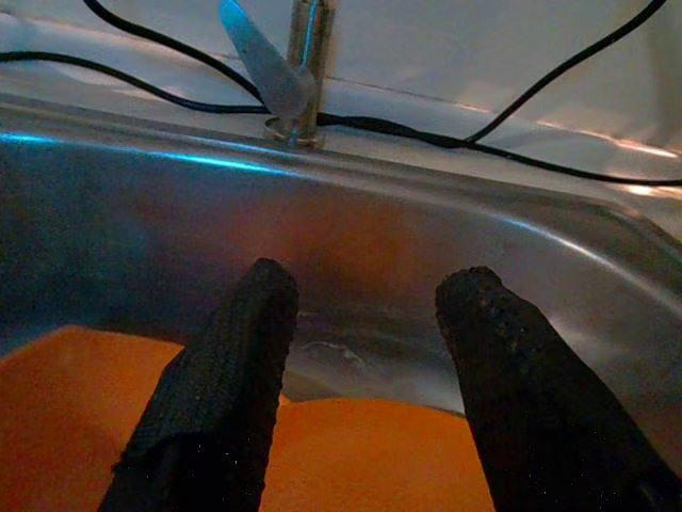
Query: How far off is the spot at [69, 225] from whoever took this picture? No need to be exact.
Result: Maybe 28 centimetres.
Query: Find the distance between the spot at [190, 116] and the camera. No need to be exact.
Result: About 31 centimetres.
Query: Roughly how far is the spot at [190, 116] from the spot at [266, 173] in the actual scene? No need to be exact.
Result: About 9 centimetres apart.
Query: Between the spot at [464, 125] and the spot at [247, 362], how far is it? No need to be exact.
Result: Looks like 35 centimetres.
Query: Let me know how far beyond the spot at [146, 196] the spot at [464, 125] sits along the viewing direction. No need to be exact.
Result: Close to 9 centimetres.
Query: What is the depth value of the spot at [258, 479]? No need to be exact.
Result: It's roughly 6 centimetres from the lens.
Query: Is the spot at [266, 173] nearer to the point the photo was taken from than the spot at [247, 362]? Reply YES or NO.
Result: NO.
